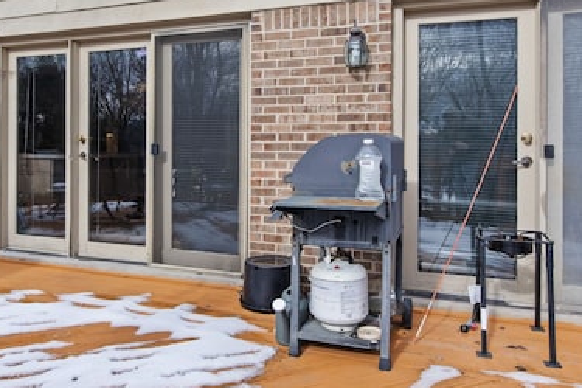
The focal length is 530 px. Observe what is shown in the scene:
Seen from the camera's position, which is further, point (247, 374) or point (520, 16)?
point (520, 16)

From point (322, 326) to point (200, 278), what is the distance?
1476mm

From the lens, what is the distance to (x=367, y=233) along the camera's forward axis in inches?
105

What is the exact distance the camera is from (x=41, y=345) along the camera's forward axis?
111 inches

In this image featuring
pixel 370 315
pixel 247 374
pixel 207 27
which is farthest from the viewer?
pixel 207 27

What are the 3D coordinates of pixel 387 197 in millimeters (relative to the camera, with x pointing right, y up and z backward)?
(463, -13, -2652)

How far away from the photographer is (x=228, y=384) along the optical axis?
2442 millimetres

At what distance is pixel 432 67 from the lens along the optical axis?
11.6 ft

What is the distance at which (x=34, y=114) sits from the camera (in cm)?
467

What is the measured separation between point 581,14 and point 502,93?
62 cm

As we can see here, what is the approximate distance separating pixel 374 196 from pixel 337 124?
1039 mm

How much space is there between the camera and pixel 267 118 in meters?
3.79

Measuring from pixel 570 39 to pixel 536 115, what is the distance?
48cm

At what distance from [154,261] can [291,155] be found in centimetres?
148

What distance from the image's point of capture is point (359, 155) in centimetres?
277

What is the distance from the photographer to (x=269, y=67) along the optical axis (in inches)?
148

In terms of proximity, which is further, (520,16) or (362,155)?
(520,16)

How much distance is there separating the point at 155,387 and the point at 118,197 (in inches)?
93.3

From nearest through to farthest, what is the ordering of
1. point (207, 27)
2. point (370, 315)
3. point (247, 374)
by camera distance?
point (247, 374) → point (370, 315) → point (207, 27)

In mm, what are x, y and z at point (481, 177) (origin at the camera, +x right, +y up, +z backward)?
(1200, 112, -3477)

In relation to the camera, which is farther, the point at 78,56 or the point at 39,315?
the point at 78,56

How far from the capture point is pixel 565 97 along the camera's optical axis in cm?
327

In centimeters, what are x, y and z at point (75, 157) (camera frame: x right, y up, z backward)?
(-189, 32, -455)
